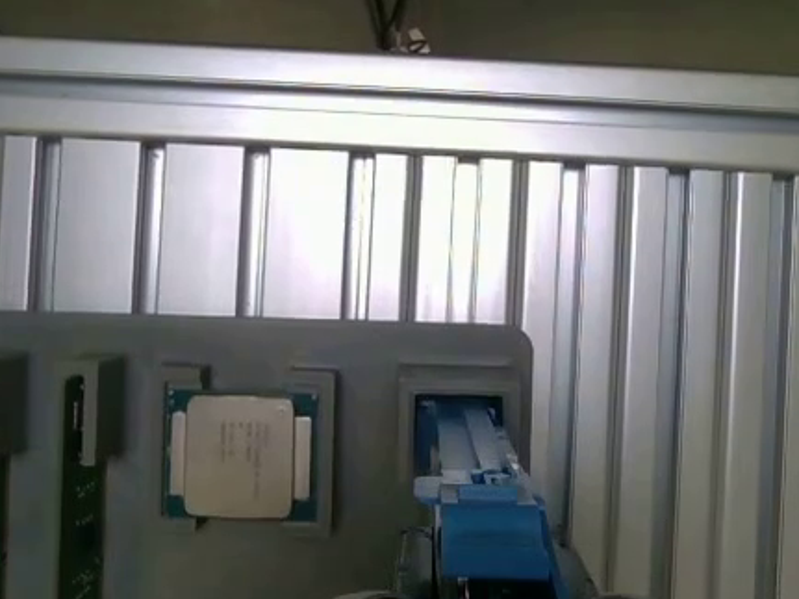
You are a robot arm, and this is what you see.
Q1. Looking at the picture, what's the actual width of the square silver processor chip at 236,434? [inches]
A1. 1.4in

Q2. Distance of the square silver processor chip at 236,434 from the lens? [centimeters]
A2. 24.9cm

